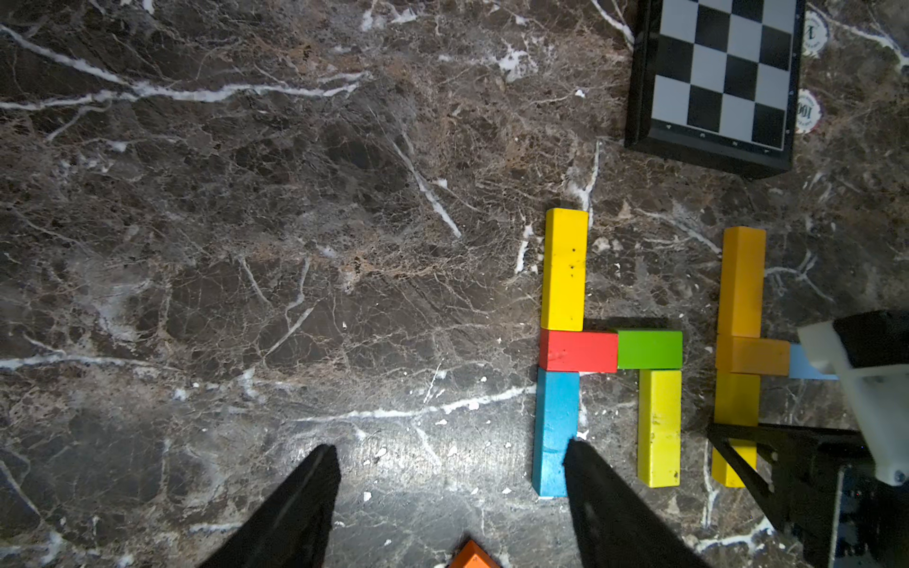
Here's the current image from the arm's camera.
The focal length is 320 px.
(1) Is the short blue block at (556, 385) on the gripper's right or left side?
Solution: Going by the photo, right.
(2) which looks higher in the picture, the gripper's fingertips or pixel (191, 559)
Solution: The gripper's fingertips are higher in the picture.
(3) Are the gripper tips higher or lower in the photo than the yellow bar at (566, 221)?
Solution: In the photo, the gripper tips appear lower than the yellow bar at (566, 221).
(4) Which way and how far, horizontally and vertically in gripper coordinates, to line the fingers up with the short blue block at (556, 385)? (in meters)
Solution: Move 0.085 m right and 0.094 m down.
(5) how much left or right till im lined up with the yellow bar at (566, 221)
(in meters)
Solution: About 0.094 m right, I think.
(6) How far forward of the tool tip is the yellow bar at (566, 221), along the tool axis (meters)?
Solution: Around 0.180 m to go.
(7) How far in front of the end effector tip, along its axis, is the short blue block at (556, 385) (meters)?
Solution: 0.122 m.
